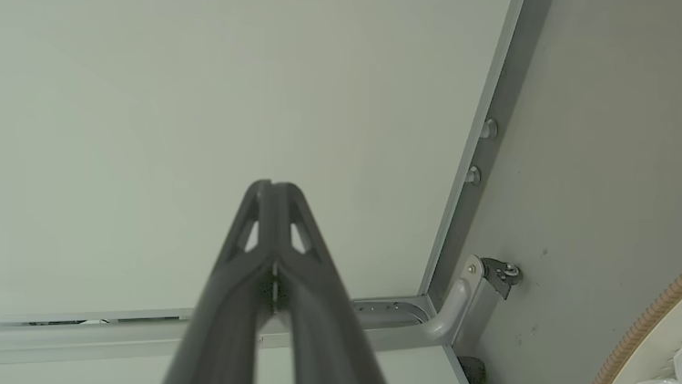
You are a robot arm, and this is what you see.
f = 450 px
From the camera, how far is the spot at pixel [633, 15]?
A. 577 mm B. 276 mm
A

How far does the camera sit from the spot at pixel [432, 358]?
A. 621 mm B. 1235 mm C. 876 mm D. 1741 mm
C

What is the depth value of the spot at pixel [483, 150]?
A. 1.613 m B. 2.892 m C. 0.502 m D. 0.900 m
D

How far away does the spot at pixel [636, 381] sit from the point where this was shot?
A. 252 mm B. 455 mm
B

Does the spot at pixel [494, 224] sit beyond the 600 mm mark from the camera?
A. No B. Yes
B

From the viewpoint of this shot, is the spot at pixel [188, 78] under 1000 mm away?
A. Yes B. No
A

